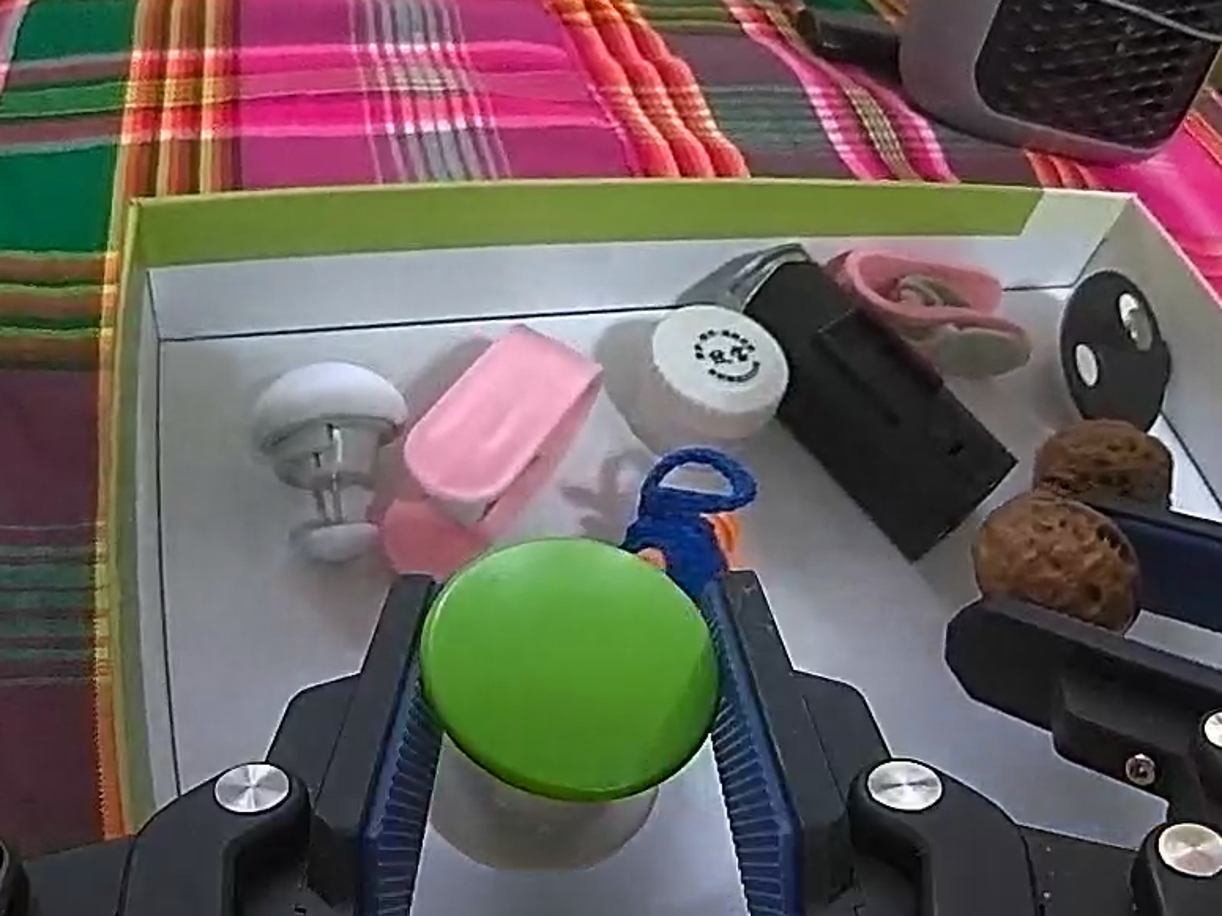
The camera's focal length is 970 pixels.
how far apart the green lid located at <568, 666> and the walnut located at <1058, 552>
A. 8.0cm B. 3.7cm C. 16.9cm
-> A
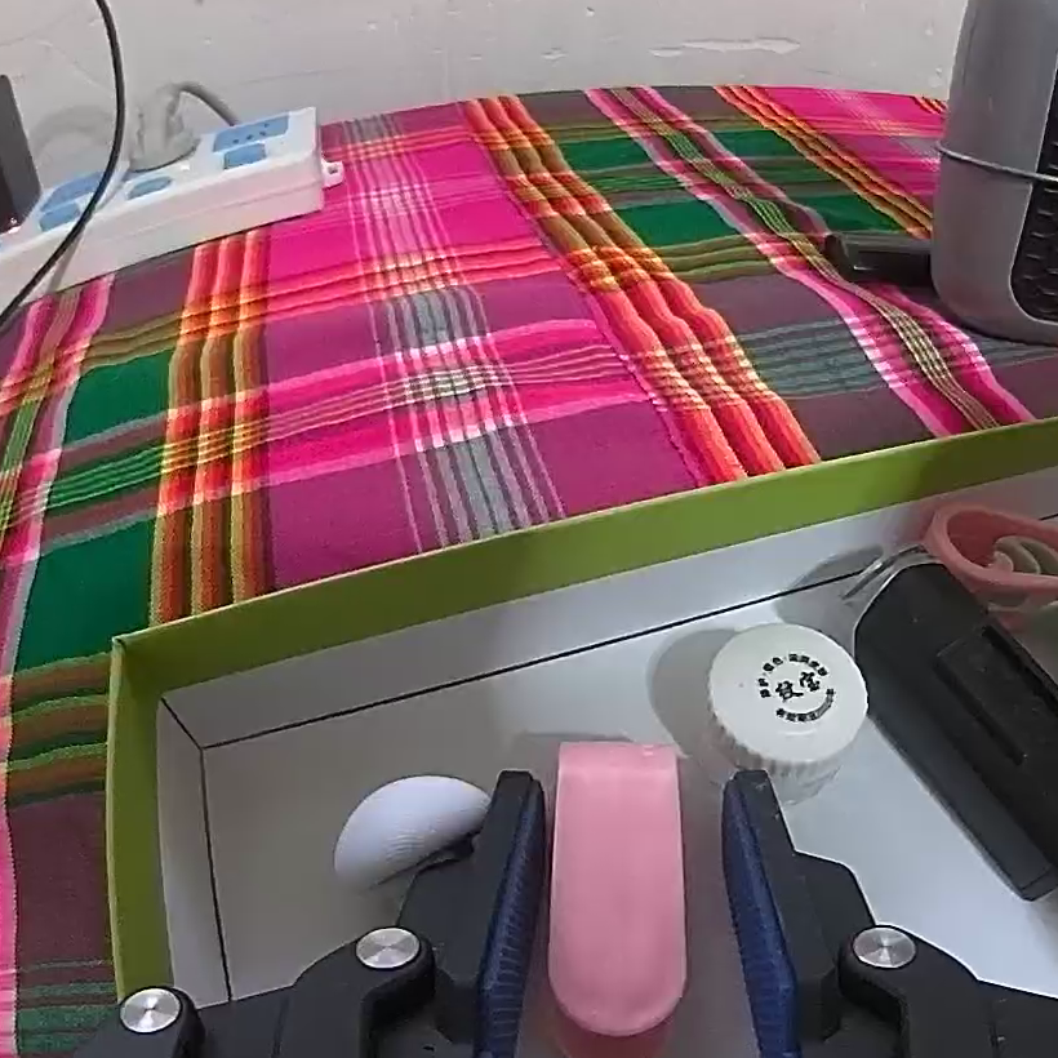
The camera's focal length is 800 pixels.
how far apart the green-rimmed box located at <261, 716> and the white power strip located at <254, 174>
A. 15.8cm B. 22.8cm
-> B
